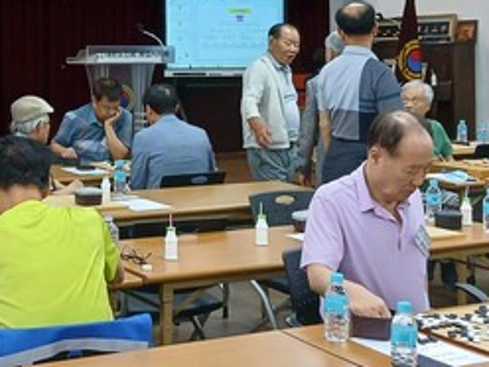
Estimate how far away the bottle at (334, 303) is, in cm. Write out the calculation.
Endpoints: (331, 272), (341, 342)
Physical size ≈ 18.9 cm
Apparent size = √((341 - 331)² + (342 - 272)²) = 71 px
Focal length ≈ 1020 px
Depth = focal length · physical size / apparent size = 1020 · 18.9 / 71 = 271.5 cm
